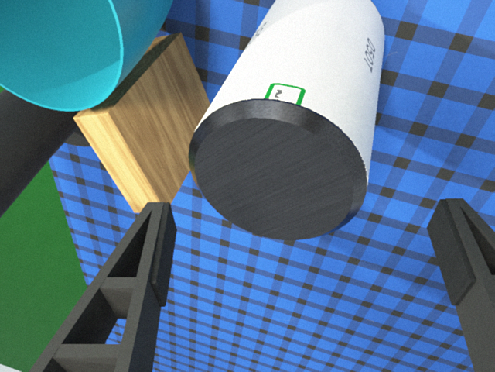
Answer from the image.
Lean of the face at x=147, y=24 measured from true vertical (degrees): 3
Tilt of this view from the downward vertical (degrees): 46
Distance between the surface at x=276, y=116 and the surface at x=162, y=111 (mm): 120
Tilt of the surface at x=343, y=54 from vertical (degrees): 0
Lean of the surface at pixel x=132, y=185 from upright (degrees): 90
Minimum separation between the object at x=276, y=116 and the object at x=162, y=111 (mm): 49
